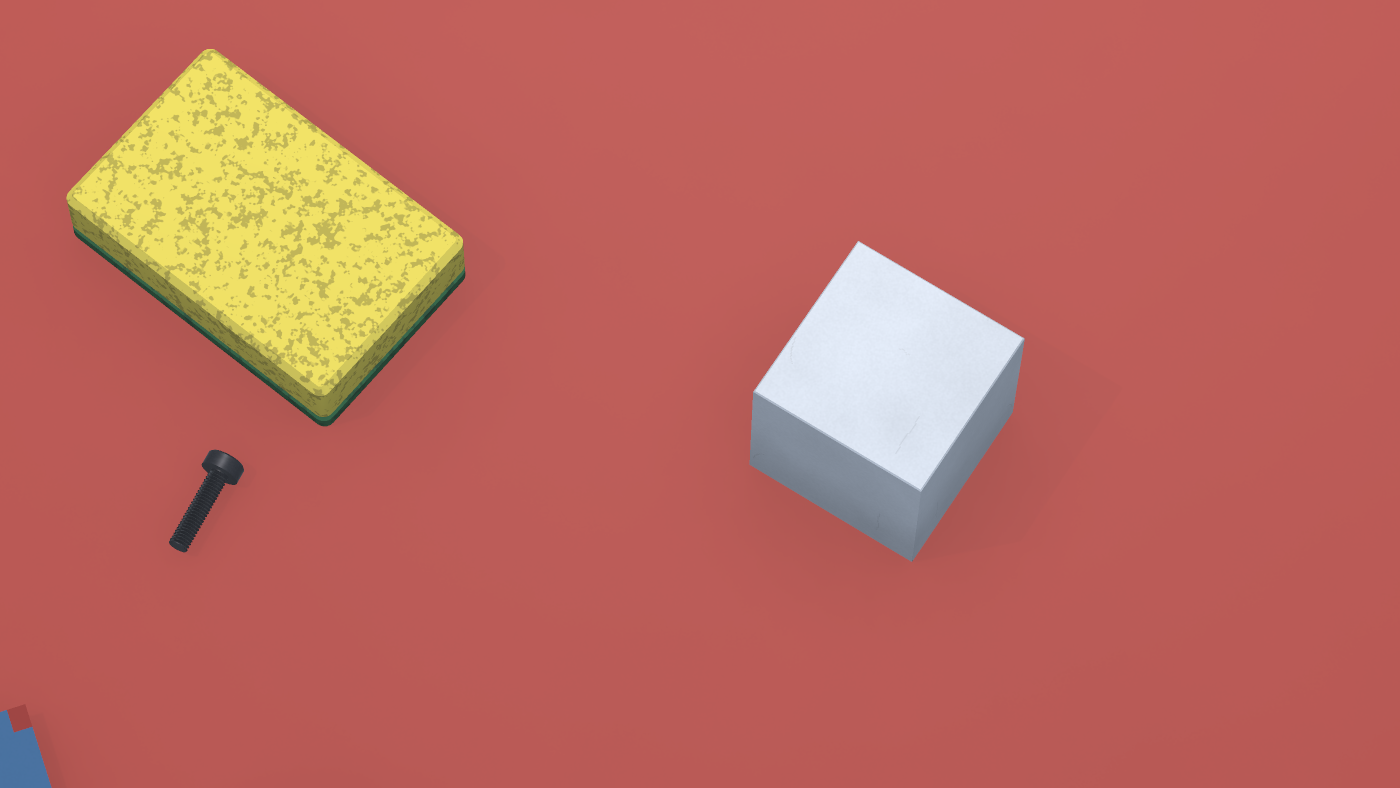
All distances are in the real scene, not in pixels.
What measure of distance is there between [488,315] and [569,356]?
1.05 inches

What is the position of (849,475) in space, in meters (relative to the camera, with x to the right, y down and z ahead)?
(0.041, 0.023, 1.518)

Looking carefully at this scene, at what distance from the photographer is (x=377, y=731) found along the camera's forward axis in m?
1.52

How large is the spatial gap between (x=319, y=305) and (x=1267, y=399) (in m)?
0.27

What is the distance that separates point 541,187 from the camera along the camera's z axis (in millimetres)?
1590

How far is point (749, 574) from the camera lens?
1.54m

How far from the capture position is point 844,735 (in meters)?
1.53

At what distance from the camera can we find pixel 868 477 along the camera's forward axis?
1.51 meters

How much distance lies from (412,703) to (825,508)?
129mm

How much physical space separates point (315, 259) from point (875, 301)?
0.531ft

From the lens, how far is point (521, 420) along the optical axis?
1.56 metres

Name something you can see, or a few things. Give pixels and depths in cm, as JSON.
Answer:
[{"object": "sponge", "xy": [267, 236], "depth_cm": 155.5}, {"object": "block", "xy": [884, 400], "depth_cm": 150.6}]

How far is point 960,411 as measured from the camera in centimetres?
150.5

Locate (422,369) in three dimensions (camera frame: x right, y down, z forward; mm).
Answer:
(-79, -7, 1567)

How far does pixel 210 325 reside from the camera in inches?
61.28
